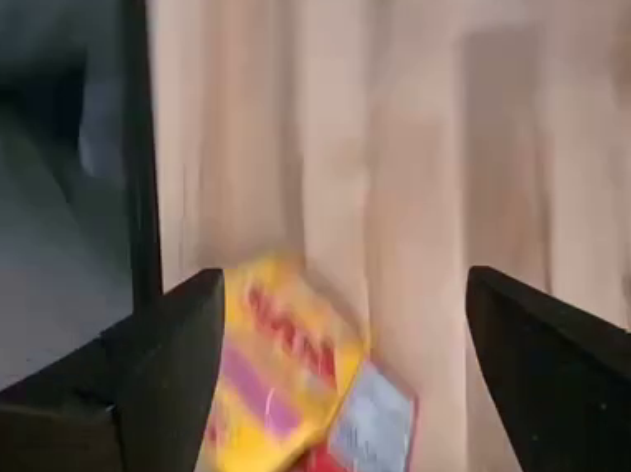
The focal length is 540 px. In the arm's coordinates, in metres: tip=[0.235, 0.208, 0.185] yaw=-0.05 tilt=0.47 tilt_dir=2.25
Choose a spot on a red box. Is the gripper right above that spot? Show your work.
Red box: pixel (365, 436)
Going straight down, the gripper lands at: (437, 226)
Error right in the image ≈ -0.022 m
Error up in the image ≈ -0.085 m
Image right, in the arm's axes = (cos(yaw), sin(yaw)) = (cos(-0.05), sin(-0.05)) = (0.999, -0.050)
Image up, in the arm's axes = (-sin(yaw), cos(yaw)) = (0.050, 0.999)
Move = error right × image right + error up × image up = -0.022 × (0.999, -0.050) + (-0.085) × (0.050, 0.999) = (-0.026, -0.084) m
Goal = tip + move = (0.235, 0.208) + (-0.026, -0.084) = (0.209, 0.124) m
Distance to move = √((-0.026)² + (-0.084)²) = 0.088 m
Lined up (within 0.02 m)? 0.088 ≥ 0.02, so no
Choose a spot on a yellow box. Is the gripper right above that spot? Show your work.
Yellow box: pixel (270, 370)
Going straight down, the gripper lands at: (437, 226)
Error right in the image ≈ -0.053 m
Error up in the image ≈ -0.050 m
Image right, in the arm's axes = (cos(yaw), sin(yaw)) = (cos(-0.05), sin(-0.05)) = (0.999, -0.050)
Image up, in the arm's axes = (-sin(yaw), cos(yaw)) = (0.050, 0.999)
Move = error right × image right + error up × image up = -0.053 × (0.999, -0.050) + (-0.050) × (0.050, 0.999) = (-0.055, -0.047) m
Goal = tip + move = (0.235, 0.208) + (-0.055, -0.047) = (0.180, 0.161) m
Distance to move = √((-0.055)² + (-0.047)²) = 0.072 m
Lined up (within 0.02 m)? 0.072 ≥ 0.02, so no
